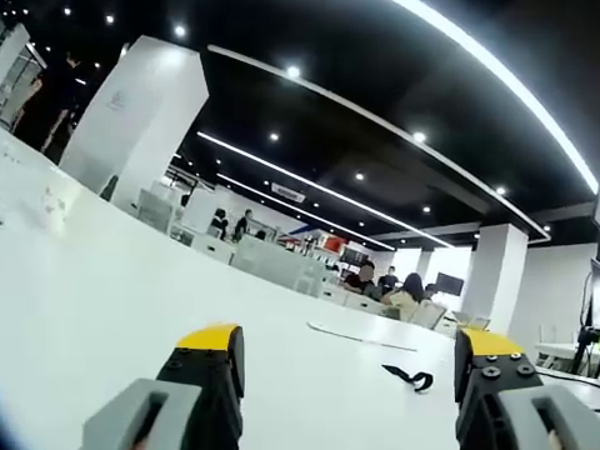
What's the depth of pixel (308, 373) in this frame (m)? 0.29 meters, roughly.
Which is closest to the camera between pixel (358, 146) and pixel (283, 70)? Pixel (283, 70) is closer to the camera.
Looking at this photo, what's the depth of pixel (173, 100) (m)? It's roughly 2.54 meters from the lens.
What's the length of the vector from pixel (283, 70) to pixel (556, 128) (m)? That's roughly 2.81 meters.
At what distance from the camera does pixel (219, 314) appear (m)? Its depth is about 0.40 meters.
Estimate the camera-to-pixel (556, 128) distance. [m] About 1.33 meters from the camera.
